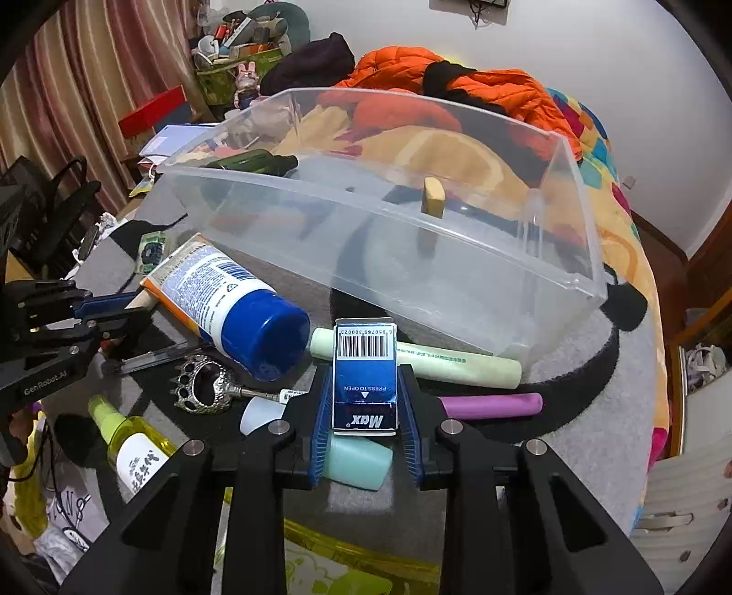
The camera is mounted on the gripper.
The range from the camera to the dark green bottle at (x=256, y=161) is 19.6cm.
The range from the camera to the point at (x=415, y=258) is 11.1cm.
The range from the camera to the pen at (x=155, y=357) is 14.4cm.
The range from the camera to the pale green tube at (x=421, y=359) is 12.9cm.
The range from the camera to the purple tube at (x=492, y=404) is 11.9cm.
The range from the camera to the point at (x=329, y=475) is 11.0cm.
